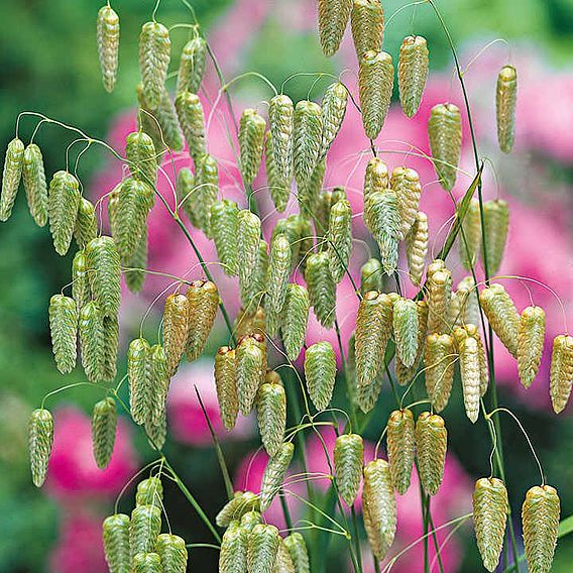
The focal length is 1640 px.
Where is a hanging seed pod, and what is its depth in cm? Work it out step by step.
Location: (378, 506)
Endpoints: (377, 459), (381, 559)
Size in the image = √((381 − 377)² + (559 − 459)²) = 100 px
True size ≈ 2.0 cm
Distance = focal length × true size ÷ size in the image = 1640 × 2.0 ÷ 100 = 32.8 cm
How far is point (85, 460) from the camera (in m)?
0.467
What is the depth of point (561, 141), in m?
0.480
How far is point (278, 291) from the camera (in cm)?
32.2
